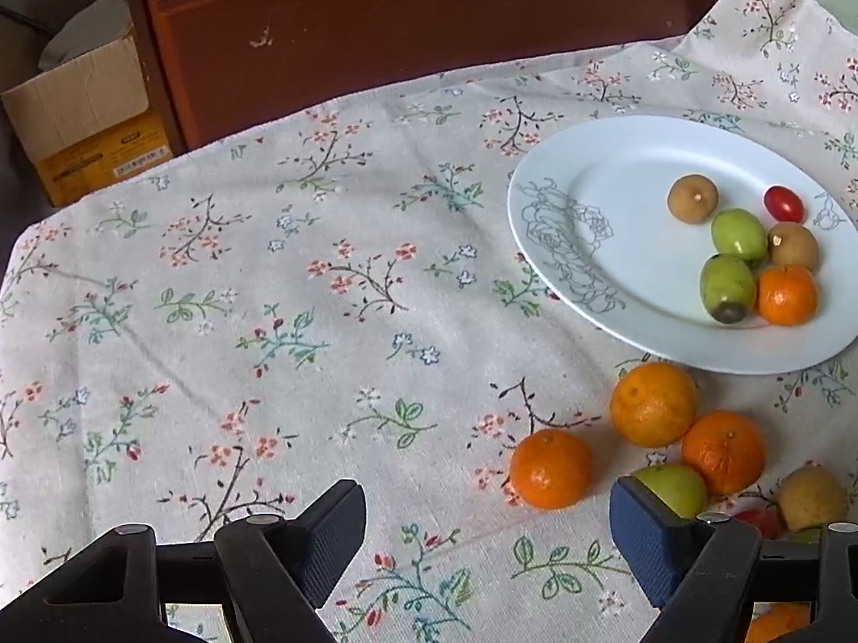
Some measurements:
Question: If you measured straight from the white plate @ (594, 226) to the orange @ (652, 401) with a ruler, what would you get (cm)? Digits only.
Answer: 12.4

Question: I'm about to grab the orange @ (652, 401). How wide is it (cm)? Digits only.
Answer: 3.3

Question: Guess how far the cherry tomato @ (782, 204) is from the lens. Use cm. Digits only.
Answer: 31.2

